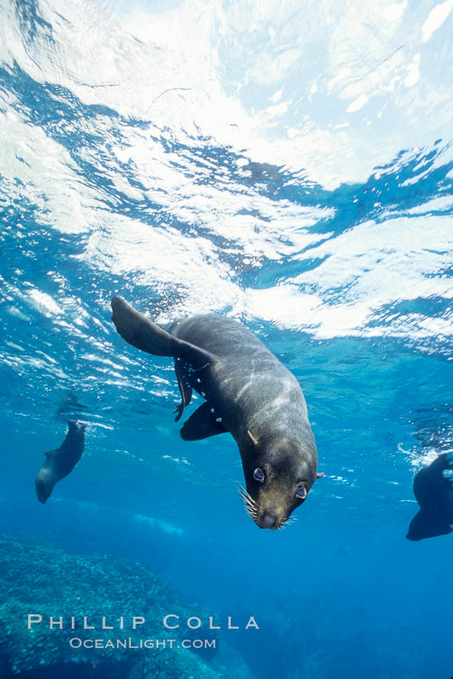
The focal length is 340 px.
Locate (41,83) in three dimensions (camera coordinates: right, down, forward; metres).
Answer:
(-3.06, -4.23, 5.64)

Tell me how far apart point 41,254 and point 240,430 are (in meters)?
8.55

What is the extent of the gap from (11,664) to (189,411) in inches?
393

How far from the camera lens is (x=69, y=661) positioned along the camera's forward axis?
12.0 m

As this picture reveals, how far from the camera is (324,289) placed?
9.04 metres

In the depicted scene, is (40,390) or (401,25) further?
(40,390)

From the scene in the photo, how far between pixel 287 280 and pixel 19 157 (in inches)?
252

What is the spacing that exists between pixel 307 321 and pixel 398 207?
4162 mm

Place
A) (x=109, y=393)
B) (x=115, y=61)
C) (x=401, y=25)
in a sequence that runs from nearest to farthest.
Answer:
(x=401, y=25)
(x=115, y=61)
(x=109, y=393)

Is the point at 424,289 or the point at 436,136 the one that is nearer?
the point at 436,136

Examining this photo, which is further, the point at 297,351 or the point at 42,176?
the point at 297,351

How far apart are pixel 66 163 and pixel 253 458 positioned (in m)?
7.06

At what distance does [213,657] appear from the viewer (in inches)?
942

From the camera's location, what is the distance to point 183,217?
749cm

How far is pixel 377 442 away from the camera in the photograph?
17359 millimetres

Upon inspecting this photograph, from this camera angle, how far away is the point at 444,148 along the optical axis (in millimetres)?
5621

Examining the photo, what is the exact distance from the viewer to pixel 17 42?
16.9 ft

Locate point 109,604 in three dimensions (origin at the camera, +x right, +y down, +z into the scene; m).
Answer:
(-5.84, 13.26, 17.12)

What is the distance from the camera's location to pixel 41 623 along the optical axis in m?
12.7

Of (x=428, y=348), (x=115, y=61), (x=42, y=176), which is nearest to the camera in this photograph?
(x=115, y=61)

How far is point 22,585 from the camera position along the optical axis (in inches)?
651

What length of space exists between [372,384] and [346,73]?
1025cm

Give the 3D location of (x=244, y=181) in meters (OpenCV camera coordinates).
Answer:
(0.34, -3.05, 6.61)
